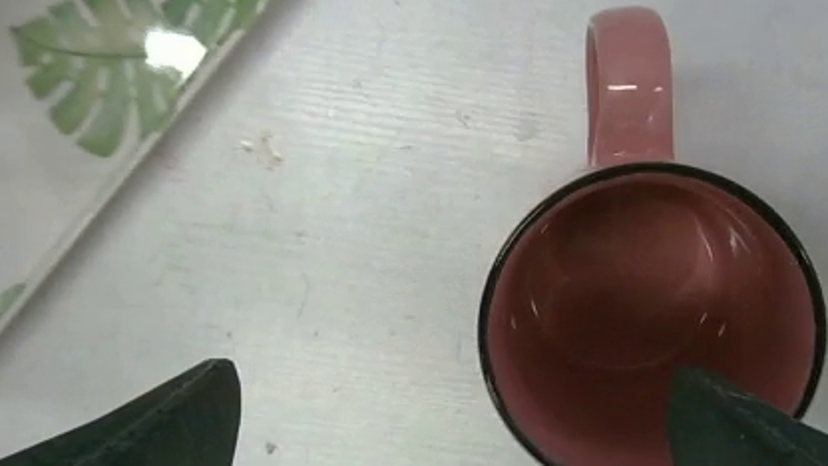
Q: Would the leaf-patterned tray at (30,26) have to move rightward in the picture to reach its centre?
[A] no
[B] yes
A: [B] yes
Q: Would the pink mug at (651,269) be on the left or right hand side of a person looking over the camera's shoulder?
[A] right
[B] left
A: [A] right
